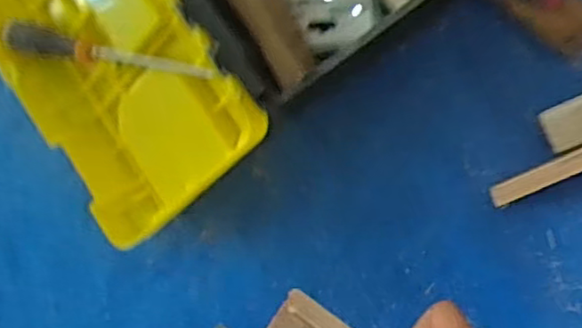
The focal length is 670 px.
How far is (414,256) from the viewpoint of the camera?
629 millimetres

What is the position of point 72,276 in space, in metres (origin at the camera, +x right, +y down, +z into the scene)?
(-0.232, 0.120, 0.730)

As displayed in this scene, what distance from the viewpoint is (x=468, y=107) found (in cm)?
61.5

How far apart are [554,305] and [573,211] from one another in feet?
0.284

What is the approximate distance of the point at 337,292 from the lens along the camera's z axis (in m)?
0.644

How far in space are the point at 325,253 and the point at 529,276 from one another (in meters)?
0.192

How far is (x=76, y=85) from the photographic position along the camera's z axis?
0.680 metres

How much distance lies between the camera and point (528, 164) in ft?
1.996

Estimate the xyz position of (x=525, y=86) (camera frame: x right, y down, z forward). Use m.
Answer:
(0.215, -0.072, 0.604)

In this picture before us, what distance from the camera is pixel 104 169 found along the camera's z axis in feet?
2.190

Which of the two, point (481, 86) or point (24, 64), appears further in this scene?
point (24, 64)

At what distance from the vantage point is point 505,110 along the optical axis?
0.610 m

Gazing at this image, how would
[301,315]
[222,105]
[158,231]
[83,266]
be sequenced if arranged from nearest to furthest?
[301,315] < [222,105] < [158,231] < [83,266]

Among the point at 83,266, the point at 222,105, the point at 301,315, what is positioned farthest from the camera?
the point at 83,266

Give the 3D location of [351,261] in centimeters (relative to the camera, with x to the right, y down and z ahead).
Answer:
(5.8, 9.4, 64.1)

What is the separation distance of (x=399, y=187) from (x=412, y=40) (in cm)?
13.8

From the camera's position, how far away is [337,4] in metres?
0.582

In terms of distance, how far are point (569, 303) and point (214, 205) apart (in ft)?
1.129

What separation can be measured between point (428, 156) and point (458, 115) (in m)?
0.047

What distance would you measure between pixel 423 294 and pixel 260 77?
0.845ft

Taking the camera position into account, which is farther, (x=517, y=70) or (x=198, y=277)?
(x=198, y=277)

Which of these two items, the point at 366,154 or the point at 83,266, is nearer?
the point at 366,154

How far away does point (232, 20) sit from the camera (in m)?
0.541
